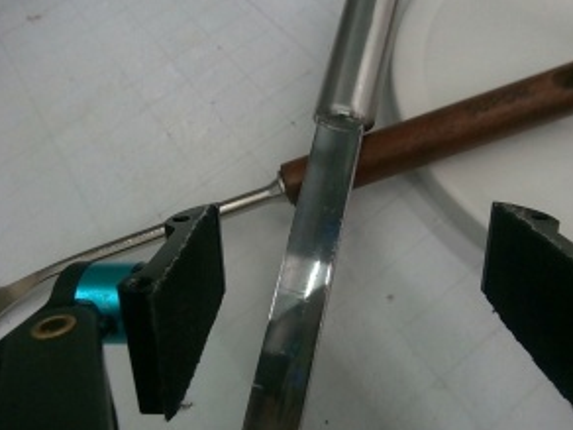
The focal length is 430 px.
Tell me the distance from the camera to the steel ladle handle near (x=250, y=201).
(A) 27 cm
(B) 16 cm
(C) 47 cm
(B) 16 cm
3.2 cm — is the spot at pixel (x=106, y=287) closer than that to the camera?
(A) Yes
(B) No
(B) No
Would you say the brown wooden grip near (x=471, y=118) sits under 9 cm away from the camera?
(A) No
(B) Yes
(A) No
Depth reading at the spot at pixel (x=42, y=75)?
(A) 17 cm
(B) 24 cm
(B) 24 cm
Say the depth of the spot at pixel (x=246, y=262).
(A) 6 cm
(B) 27 cm
(C) 17 cm
(D) 10 cm
(C) 17 cm
closest to cam between the spot at pixel (x=6, y=330) and the spot at pixel (x=0, y=75)?
(A) the spot at pixel (x=0, y=75)
(B) the spot at pixel (x=6, y=330)
(B) the spot at pixel (x=6, y=330)
Who is nearer to the camera, the spot at pixel (x=230, y=26) or the spot at pixel (x=99, y=203)?
(A) the spot at pixel (x=99, y=203)
(B) the spot at pixel (x=230, y=26)
(A) the spot at pixel (x=99, y=203)
